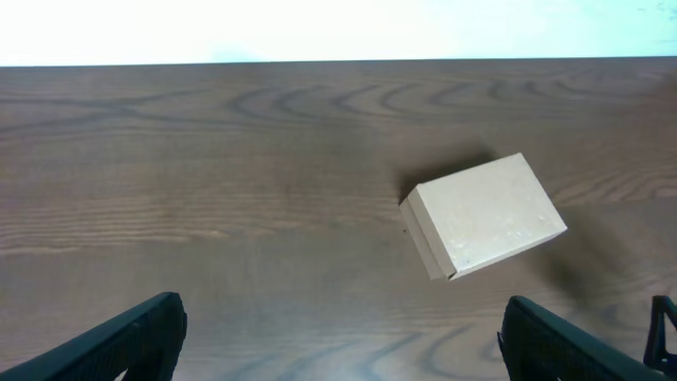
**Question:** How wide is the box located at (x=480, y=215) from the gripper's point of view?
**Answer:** Maybe 14.2 cm.

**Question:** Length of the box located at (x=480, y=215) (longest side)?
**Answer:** Best guess, 21.8 cm.

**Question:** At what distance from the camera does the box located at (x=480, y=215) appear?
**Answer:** About 50.9 cm from the camera.

